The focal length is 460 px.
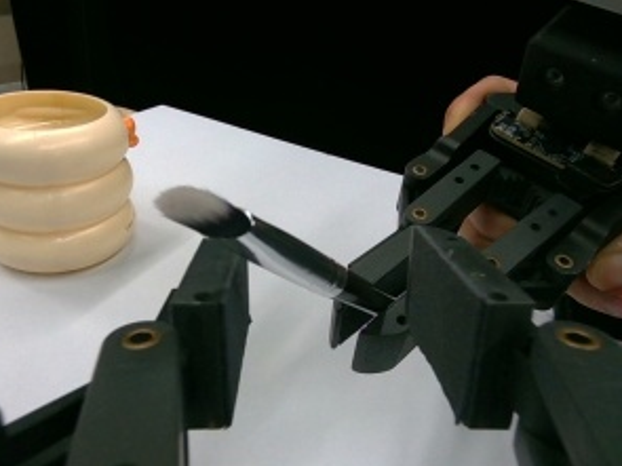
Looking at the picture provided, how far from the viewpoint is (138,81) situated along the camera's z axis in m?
1.268

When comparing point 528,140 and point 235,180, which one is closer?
point 528,140

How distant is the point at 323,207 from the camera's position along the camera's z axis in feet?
1.443

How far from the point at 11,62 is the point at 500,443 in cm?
183.3

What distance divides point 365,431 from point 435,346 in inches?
6.74

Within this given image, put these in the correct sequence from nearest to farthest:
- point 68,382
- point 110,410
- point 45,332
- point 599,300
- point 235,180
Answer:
1. point 110,410
2. point 599,300
3. point 68,382
4. point 45,332
5. point 235,180

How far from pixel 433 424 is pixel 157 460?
22.9 centimetres

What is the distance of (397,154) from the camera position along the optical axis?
98.9cm

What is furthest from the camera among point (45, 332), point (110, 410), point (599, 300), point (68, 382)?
point (45, 332)

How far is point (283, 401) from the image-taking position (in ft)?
0.808

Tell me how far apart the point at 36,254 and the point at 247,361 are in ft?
0.490

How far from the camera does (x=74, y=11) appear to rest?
119.9 cm

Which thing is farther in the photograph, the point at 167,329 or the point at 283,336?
the point at 283,336

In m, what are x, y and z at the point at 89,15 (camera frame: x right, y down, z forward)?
(-0.604, -0.593, 1.214)

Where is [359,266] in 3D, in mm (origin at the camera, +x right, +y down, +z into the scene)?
(16, 11, 152)

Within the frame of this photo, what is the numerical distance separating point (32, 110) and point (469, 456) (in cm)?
34.8

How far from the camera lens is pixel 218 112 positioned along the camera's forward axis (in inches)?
45.99

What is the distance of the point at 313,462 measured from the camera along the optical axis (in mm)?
219

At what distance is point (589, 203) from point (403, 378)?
15.2 centimetres

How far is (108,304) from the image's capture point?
284 mm

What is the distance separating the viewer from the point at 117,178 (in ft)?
0.966

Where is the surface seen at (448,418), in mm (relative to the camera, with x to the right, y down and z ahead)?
(75, 102, 255)

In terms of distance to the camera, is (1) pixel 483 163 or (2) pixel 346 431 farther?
(2) pixel 346 431
